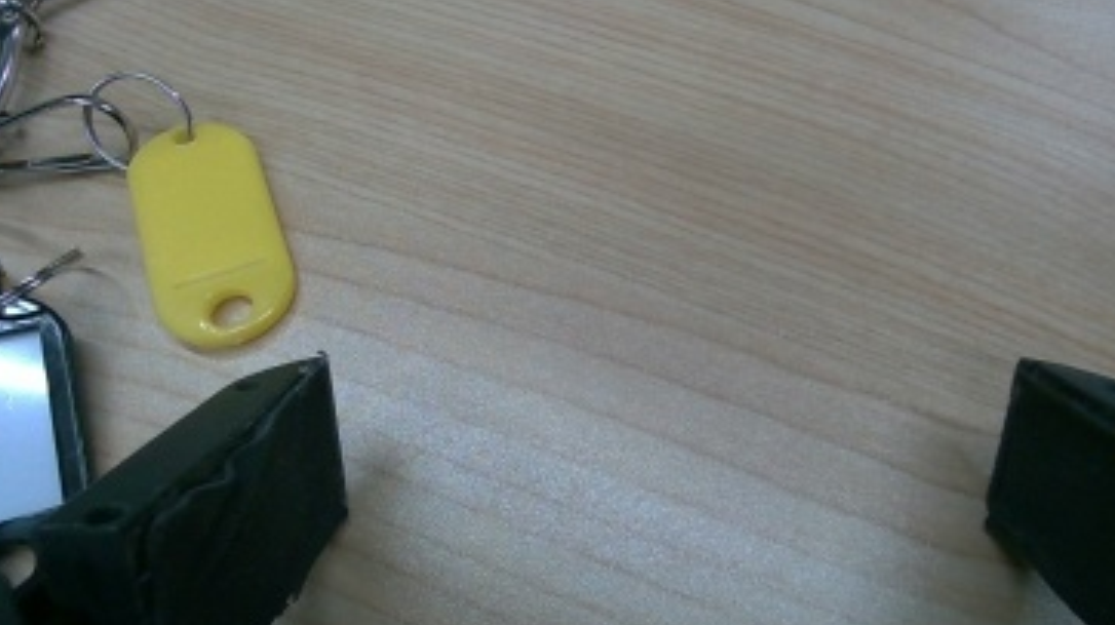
Question: How wide must the gripper open to fit around the yellow tag near <220, 269>? Give it in centimetres.
Answer: 2.1 centimetres

